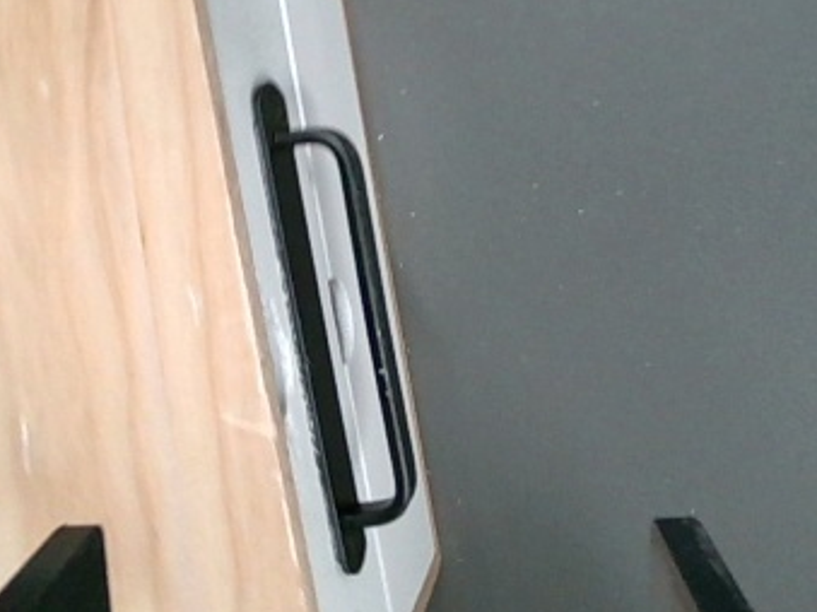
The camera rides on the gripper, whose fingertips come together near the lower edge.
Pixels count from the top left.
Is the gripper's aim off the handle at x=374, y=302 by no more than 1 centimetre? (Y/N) N
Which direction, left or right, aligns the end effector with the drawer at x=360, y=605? I'd say left.
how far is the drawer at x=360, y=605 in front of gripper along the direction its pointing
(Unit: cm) Approx. 22.8 centimetres.
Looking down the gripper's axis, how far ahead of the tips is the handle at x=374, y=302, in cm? That'd be 21.2 centimetres.
